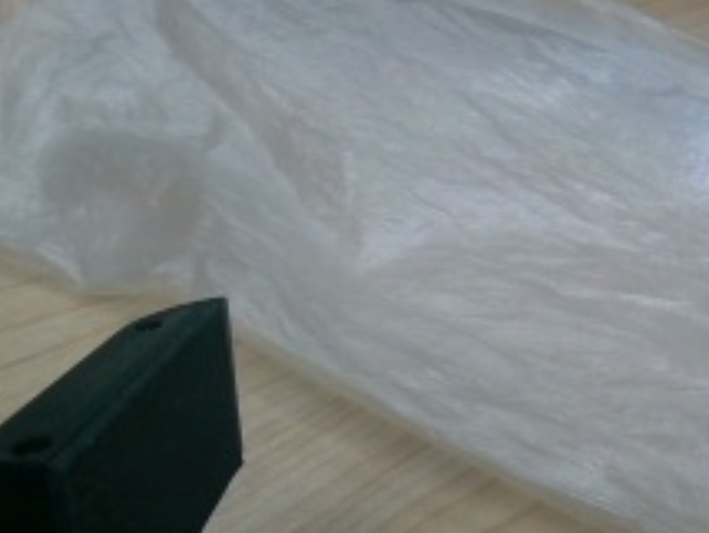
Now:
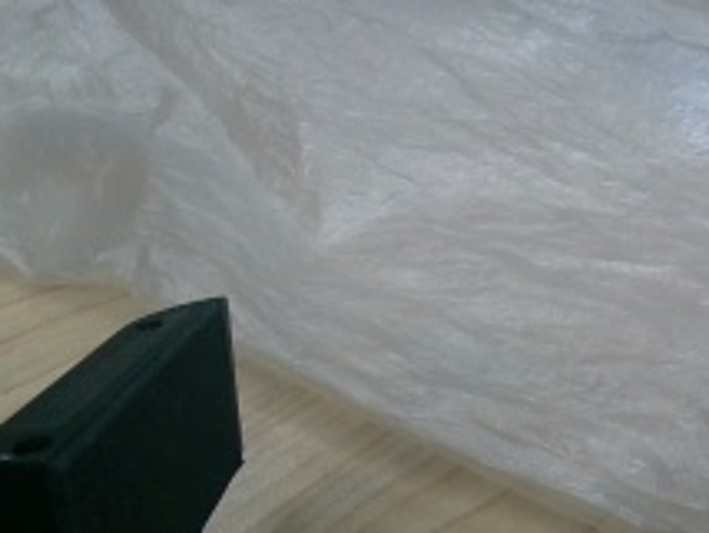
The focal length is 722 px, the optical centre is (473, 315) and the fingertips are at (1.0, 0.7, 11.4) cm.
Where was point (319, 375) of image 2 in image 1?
[364, 388]
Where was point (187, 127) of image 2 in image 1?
[236, 152]
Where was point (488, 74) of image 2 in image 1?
[518, 117]
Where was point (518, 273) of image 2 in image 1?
[546, 301]
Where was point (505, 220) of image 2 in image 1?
[533, 252]
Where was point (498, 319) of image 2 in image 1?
[529, 343]
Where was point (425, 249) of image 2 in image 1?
[459, 276]
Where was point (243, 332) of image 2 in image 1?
[293, 345]
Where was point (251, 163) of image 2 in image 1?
[296, 189]
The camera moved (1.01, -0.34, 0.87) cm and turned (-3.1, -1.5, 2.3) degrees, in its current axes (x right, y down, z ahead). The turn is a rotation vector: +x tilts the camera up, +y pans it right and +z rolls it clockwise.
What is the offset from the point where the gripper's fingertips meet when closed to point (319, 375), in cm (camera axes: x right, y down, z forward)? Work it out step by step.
Same point in image 1: (364, 388)
Lens distortion: small
With the camera's turn undone = (364, 388) rotated by (3.1, 1.5, -2.3) degrees = (386, 352)
Shift in x = 386 - 319 = 67 px
Pixels from centre = 386 - 473 = -87 px
Depth = (focal length * move right - pixels from centre * move ahead) / shift = (722 * 1.01 - (-87) * 0.87) / 67 = (729.22 - (-75.69)) / 67 = 804.91 / 67 = 12.0 cm
Right of the camera = (x - centre x) * depth / focal length = (319 - 473) * 12.0 / 722 = -2.6 cm
Down from the camera = (y - centre y) * depth / focal length = (375 - 315) * 12.0 / 722 = 1.0 cm
Offset = (right, down, depth) - fingertips = (-2.6, 1.0, 12.0) - (1.0, 0.7, 11.4) = (-3.6, 0.3, 0.6) cm
Between the fingers? maybe
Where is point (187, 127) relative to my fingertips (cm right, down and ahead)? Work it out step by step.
Same point in image 1: (236, 152)
Lens distortion: small
With the camera's turn undone = (236, 152) rotated by (3.1, 1.5, -2.3) degrees = (247, 121)
Shift in x = 247 - 187 = 60 px
Pixels from centre = 247 - 473 = -226 px
Depth = (focal length * move right - pixels from centre * move ahead) / shift = (722 * 1.01 - (-226) * 0.87) / 60 = (729.22 - (-196.62)) / 60 = 925.84 / 60 = 15.4 cm
Right of the camera = (x - centre x) * depth / focal length = (187 - 473) * 15.4 / 722 = -6.1 cm
Down from the camera = (y - centre y) * depth / focal length = (127 - 315) * 15.4 / 722 = -4.0 cm
Offset = (right, down, depth) - fingertips = (-6.1, -4.0, 15.4) - (1.0, 0.7, 11.4) = (-7.1, -4.7, 4.0) cm
Between the fingers? no
